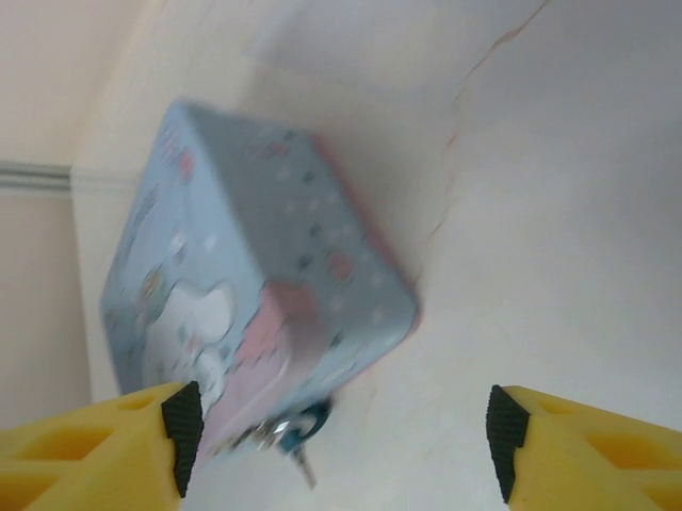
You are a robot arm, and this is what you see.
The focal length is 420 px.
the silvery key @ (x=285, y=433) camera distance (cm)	20
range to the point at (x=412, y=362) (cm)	19
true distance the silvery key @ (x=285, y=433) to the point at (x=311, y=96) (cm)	18
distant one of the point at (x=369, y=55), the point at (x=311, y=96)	point at (x=311, y=96)
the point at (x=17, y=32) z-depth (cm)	42
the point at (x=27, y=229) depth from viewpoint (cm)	66
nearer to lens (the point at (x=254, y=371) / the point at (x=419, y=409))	point at (x=254, y=371)
